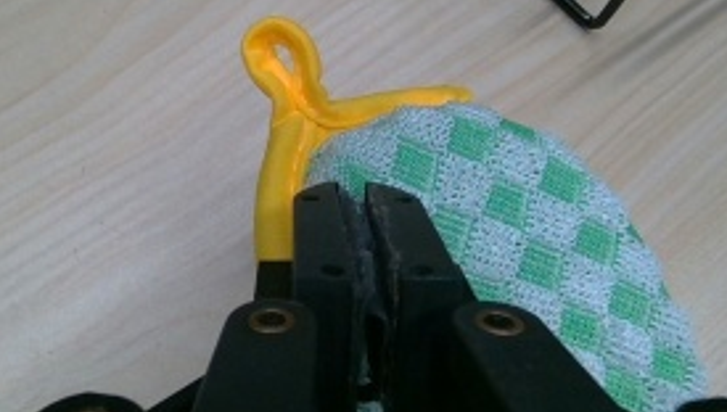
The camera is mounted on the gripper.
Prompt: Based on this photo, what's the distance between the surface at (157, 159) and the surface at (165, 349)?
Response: Looks like 0.062 m.

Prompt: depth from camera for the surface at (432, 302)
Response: 0.081 m from the camera.

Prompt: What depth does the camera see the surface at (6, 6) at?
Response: Roughly 0.199 m.

